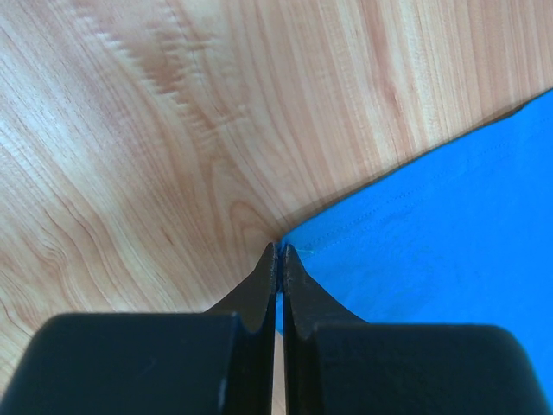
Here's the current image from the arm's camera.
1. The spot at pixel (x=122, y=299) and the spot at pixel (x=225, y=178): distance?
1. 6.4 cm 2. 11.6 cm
1. 6.4 cm
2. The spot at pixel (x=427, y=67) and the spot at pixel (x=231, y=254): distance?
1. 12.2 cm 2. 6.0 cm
1. 12.2 cm
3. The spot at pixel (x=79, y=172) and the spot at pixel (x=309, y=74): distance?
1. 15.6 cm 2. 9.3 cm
2. 9.3 cm
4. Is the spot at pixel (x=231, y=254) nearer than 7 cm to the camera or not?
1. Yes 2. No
2. No
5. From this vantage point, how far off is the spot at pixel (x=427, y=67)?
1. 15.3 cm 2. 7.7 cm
1. 15.3 cm
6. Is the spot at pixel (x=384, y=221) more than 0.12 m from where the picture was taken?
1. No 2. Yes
2. Yes
